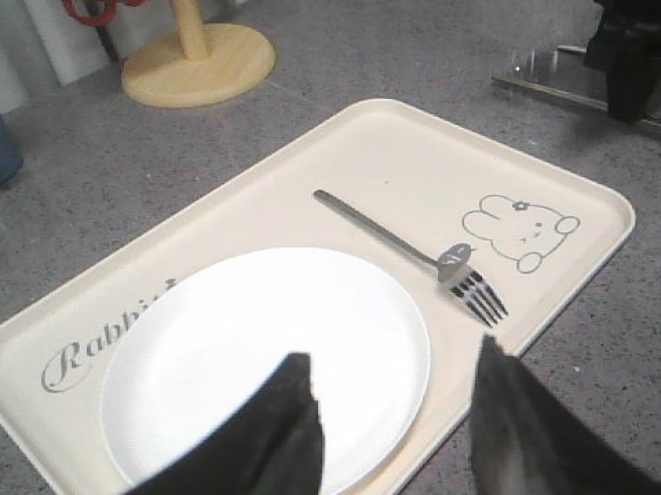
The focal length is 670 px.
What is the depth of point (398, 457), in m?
0.353
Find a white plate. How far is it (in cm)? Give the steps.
Pixel: (218, 332)
Edges: (113, 356), (426, 383)
Size in pixels = √((426 − 113)² + (383 − 356)²) = 314 px
Real size ≈ 18.1 cm
Depth = focal length × real size ÷ size in pixels = 670 × 18.1 ÷ 314 = 38.6 cm
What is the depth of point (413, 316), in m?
0.400
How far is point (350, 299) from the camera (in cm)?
42.6
